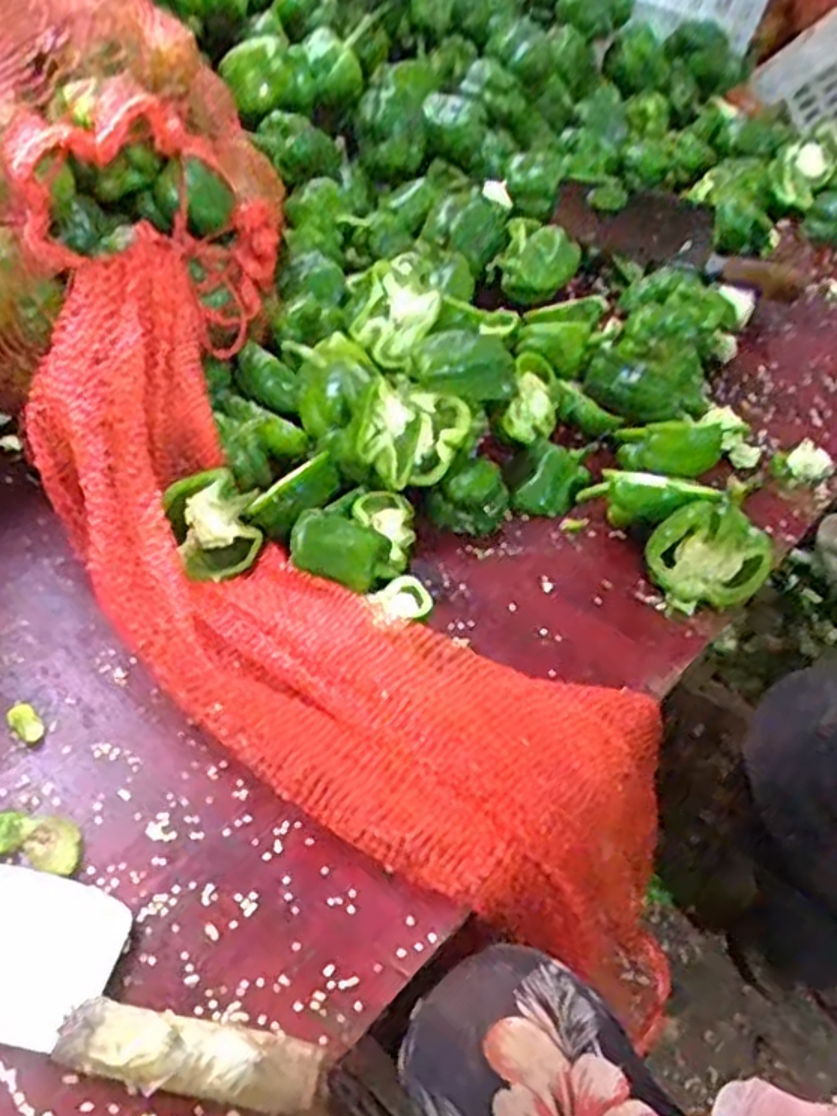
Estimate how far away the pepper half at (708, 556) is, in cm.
66.2
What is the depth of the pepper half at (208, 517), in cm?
64.4
